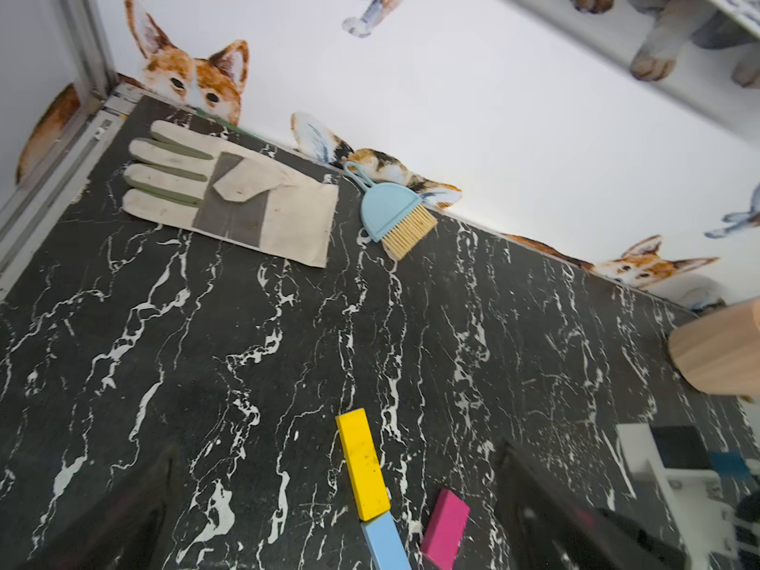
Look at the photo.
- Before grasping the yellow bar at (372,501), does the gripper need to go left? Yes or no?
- no
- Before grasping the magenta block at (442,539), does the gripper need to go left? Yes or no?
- no
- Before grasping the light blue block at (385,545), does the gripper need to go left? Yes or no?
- no
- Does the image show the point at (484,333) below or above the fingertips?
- above
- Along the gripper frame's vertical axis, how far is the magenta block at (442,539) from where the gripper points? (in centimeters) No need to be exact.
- 27cm down
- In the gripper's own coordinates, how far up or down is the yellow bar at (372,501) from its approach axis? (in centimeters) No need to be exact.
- 23cm down
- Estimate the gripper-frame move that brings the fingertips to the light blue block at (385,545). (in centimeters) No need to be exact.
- 4cm right, 25cm down, 10cm forward
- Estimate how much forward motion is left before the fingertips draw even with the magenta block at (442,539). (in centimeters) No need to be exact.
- 11cm
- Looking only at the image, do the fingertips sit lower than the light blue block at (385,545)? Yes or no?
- no
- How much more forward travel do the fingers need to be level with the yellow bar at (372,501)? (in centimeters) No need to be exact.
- 12cm
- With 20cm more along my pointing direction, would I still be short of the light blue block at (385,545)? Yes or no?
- no
